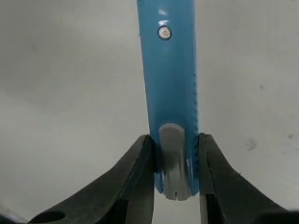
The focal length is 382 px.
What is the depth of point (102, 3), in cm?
27.8
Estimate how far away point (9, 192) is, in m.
0.36
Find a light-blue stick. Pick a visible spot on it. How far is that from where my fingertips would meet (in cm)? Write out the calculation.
Where the fingertips would meet: pixel (178, 143), depth ≈ 14.9 cm
Light-blue stick: pixel (163, 5), depth ≈ 11.8 cm
Ahead = object depth − fingertip depth = 11.8 − 14.9 = -3.1 cm
Right of the fingertips ≈ -0.3 cm
Down from the fingertips ≈ -4.7 cm
Straight-line distance = √(ahead² + right² + down²) = √((-3.1)² + (-0.3)² + (-4.7)²) = 5.6 cm
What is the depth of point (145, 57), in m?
0.12
